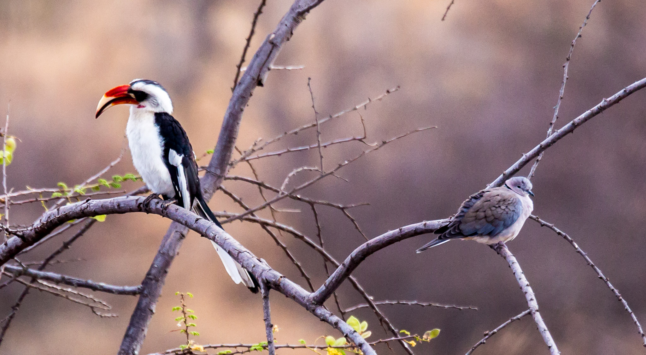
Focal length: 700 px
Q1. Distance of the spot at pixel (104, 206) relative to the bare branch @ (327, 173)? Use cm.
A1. 45.7 centimeters or so.

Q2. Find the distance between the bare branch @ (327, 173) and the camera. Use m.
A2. That's 1.467 meters.

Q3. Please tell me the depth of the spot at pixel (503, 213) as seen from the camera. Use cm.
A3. I'd estimate 149.5 centimeters.

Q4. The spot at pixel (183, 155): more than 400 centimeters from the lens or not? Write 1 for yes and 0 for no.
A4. 0

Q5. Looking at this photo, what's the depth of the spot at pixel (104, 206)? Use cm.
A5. The camera is 141.8 centimeters from the spot at pixel (104, 206).

